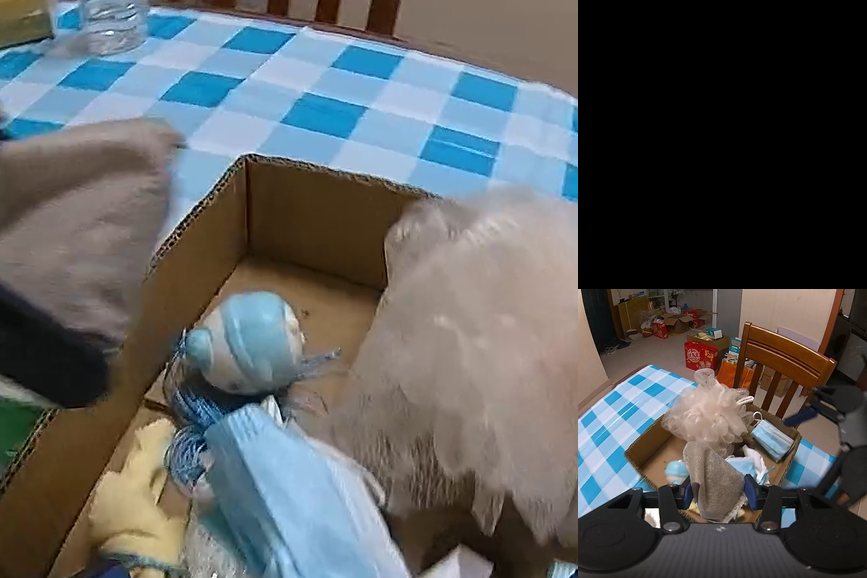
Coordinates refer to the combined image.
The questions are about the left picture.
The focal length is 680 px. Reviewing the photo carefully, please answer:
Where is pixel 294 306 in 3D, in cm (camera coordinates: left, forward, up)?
(-0.3, 36.0, -0.9)

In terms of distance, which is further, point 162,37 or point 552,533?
point 162,37

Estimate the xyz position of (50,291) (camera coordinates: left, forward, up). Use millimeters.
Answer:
(53, 144, 1)

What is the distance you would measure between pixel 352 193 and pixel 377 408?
4.91 inches

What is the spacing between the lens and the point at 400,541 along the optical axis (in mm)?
250

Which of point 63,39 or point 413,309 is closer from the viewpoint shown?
point 413,309

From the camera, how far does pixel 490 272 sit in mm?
225

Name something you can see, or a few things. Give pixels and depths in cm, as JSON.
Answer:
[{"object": "cardboard box", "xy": [283, 193], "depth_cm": 35.2}, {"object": "yellow soft toy", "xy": [139, 508], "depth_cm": 25.2}]

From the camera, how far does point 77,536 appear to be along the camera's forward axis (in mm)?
265

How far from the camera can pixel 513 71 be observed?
201.5cm

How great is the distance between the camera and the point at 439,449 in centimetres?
23.6

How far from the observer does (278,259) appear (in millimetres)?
384

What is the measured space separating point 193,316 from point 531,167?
0.293m

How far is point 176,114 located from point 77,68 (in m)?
0.145

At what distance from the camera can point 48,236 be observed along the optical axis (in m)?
0.149

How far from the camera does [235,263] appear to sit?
375 millimetres

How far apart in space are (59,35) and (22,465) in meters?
0.560

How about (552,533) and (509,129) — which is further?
(509,129)
